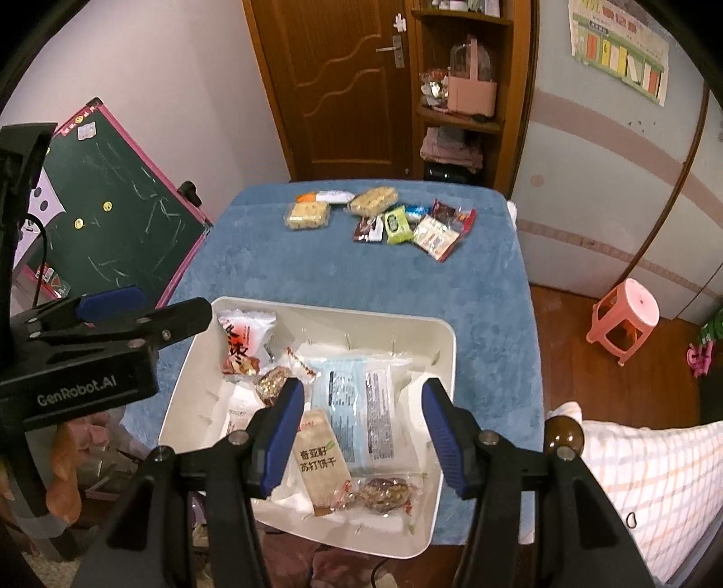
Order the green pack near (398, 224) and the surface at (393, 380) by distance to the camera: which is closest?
The surface at (393, 380)
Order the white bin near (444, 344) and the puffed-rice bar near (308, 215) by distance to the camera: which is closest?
The white bin
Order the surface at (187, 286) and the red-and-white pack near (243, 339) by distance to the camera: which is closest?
The red-and-white pack near (243, 339)
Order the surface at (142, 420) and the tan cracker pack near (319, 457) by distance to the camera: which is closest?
The tan cracker pack near (319, 457)
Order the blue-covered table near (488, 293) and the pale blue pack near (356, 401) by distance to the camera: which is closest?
The pale blue pack
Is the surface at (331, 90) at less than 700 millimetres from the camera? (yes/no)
No
